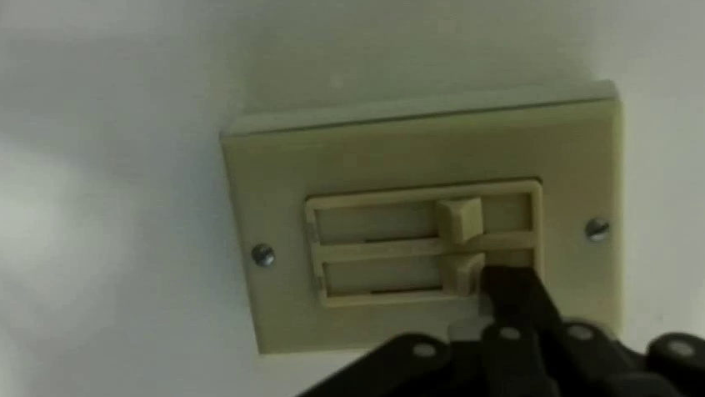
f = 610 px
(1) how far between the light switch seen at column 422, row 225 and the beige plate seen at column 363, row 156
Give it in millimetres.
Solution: 26
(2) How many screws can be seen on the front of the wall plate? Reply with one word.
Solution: Two
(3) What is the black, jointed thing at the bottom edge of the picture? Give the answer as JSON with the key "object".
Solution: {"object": "gripper"}
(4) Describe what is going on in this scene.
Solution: A beige wall plate with sliding switches is mounted on a pale wall. A dark gripper reaches in from the bottom right, close to the lower slider.
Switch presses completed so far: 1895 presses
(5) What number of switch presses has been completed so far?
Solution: So far, 1895 presses have been completed.
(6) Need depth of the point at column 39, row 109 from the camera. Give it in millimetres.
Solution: 226
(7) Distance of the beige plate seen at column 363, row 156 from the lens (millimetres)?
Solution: 172
